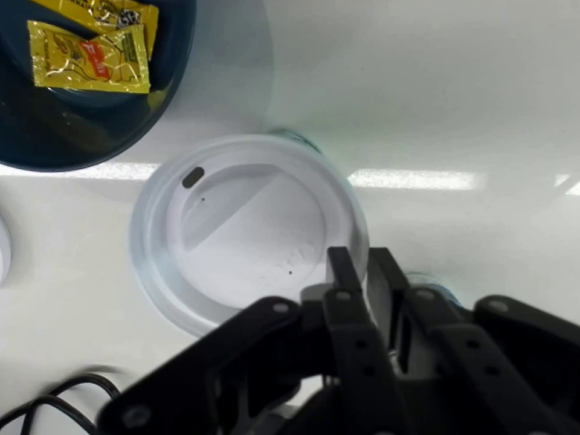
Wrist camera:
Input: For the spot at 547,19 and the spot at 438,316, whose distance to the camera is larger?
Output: the spot at 547,19
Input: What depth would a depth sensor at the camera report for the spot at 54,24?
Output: 26.8 cm
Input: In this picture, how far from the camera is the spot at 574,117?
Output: 26.2 cm
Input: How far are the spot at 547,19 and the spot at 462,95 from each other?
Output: 5.6 cm
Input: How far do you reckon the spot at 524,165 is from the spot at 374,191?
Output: 9.1 cm
